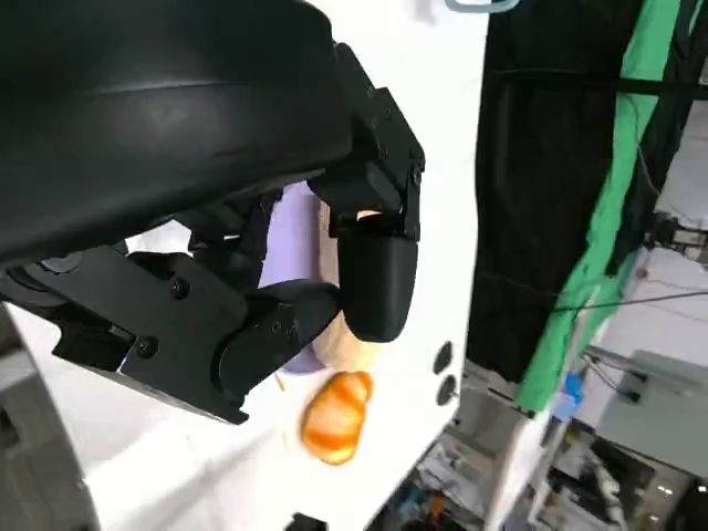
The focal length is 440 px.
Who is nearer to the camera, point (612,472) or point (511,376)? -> Point (511,376).
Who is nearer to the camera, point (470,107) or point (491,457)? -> Point (470,107).
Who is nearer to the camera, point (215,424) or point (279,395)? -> Point (215,424).
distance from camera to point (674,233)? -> 114 cm.
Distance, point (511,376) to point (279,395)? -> 81 cm.
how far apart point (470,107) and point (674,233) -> 94 cm.
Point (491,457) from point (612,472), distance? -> 135 cm.
